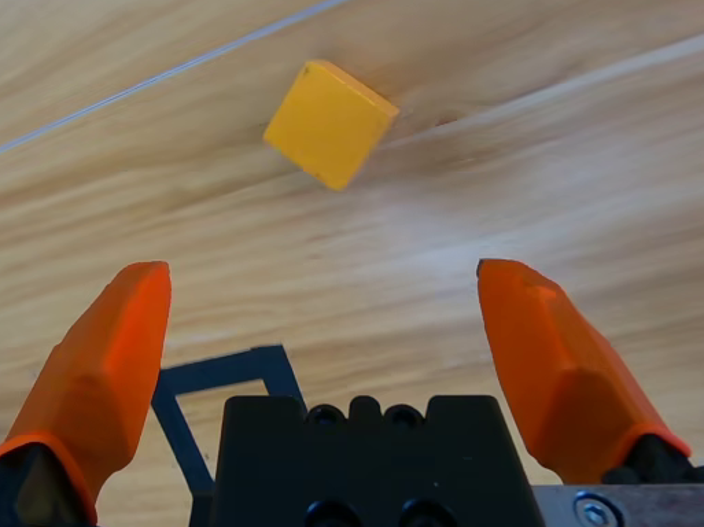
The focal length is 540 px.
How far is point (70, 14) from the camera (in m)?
0.271
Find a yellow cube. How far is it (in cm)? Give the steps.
Pixel: (328, 124)
Edge pixels: (285, 96), (370, 152)
Size in pixels = sqrt((370 - 285)**2 + (152 - 96)**2) = 102 px
True size ~ 4.1 cm
Distance = focal length * true size / size in pixels = 540 * 4.1 / 102 = 21.7 cm
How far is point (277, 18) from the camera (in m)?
0.245
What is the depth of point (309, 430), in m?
0.076
